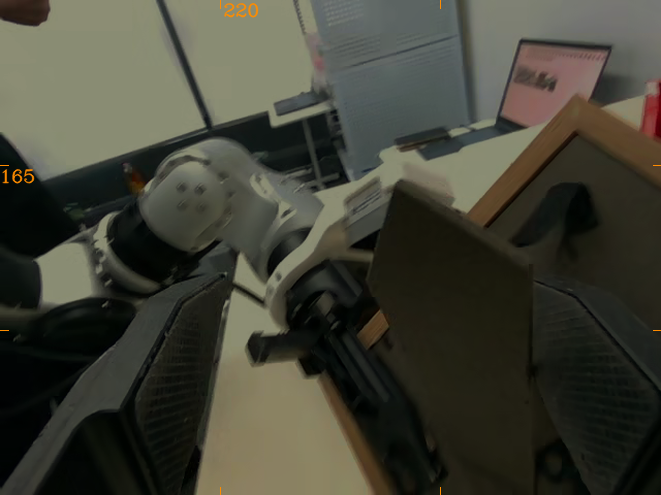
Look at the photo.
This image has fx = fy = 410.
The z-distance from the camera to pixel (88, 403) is 6 cm.
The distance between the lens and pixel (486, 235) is 8 cm.
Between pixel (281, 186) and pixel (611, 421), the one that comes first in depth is pixel (611, 421).
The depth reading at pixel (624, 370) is 6 cm.
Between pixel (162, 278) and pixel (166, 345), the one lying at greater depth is pixel (162, 278).
